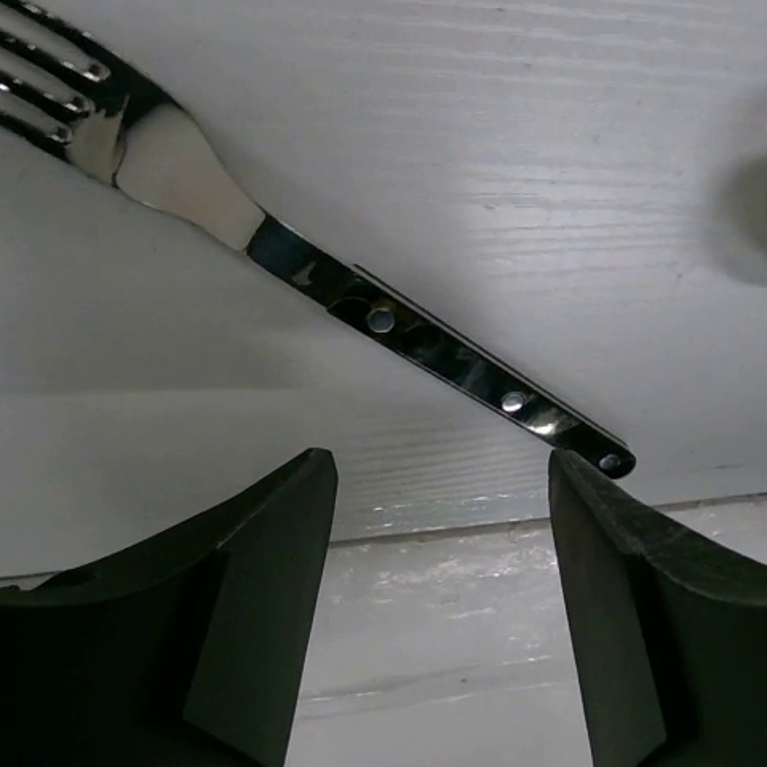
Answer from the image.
Q1. Does the fork seen at [114, 127] appear on the left or right relative to the tool tip?
A1. left

Q2. How much approach distance remains between the fingertips and the fork seen at [114, 127]? I need it in centimetres.
A2. 3.3

